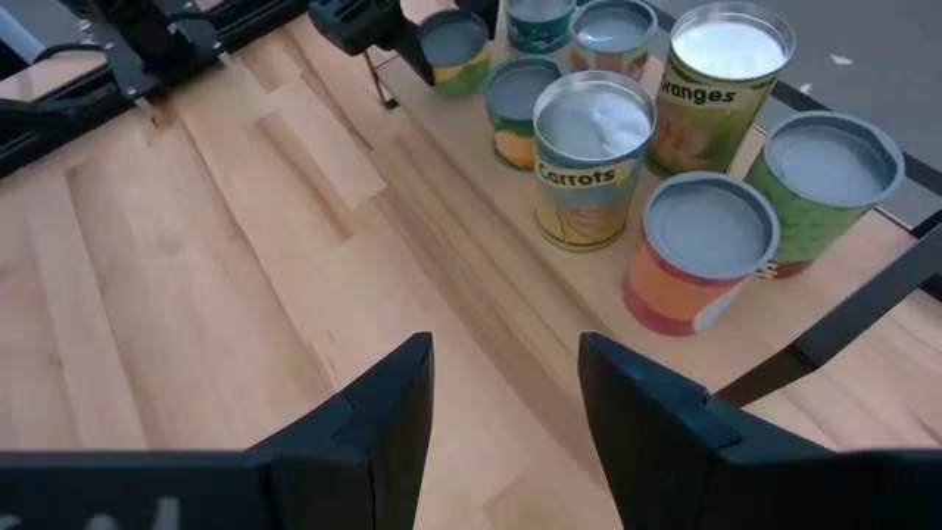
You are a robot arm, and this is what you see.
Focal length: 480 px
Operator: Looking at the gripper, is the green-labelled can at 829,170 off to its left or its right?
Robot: Right
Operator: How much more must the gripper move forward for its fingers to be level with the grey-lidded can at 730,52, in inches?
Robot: 8.5in
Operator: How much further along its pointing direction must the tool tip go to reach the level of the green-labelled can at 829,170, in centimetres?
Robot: 16.5cm
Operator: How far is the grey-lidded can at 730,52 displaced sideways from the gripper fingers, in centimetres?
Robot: Right: 14.4cm
